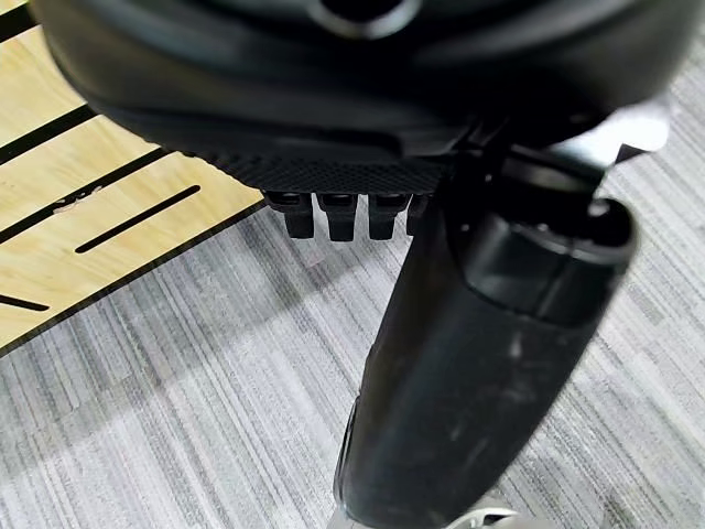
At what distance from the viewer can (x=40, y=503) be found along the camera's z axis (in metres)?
0.538

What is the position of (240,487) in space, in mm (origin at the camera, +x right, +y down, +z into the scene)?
(-211, 345, 556)

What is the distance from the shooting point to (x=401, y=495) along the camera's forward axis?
0.280 feet

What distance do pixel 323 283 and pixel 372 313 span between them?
0.371ft

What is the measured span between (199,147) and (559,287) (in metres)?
0.064

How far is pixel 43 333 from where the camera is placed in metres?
0.614

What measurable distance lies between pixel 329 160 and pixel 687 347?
84.6cm

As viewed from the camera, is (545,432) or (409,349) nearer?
(409,349)

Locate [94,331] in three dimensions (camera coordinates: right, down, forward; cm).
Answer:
(-50.5, 9.6, 61.9)

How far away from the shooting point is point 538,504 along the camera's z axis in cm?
55.5

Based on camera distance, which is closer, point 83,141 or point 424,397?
point 424,397

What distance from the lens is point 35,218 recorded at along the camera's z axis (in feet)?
1.255

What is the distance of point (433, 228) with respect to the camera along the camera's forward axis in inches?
2.28

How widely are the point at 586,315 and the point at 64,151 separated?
466 millimetres

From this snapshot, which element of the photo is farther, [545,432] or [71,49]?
[545,432]

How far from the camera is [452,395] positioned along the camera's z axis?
6.3 cm

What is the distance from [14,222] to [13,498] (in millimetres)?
499

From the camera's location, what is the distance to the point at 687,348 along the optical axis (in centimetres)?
62.8

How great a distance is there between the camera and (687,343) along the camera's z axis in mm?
631

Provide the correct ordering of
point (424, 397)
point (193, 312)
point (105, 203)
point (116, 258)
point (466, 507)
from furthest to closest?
1. point (193, 312)
2. point (116, 258)
3. point (105, 203)
4. point (466, 507)
5. point (424, 397)

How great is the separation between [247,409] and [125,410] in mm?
210

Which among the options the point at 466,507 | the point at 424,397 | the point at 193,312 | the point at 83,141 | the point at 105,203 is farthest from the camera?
the point at 193,312

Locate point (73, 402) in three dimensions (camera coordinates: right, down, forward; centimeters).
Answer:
(-51.5, 21.6, 58.3)
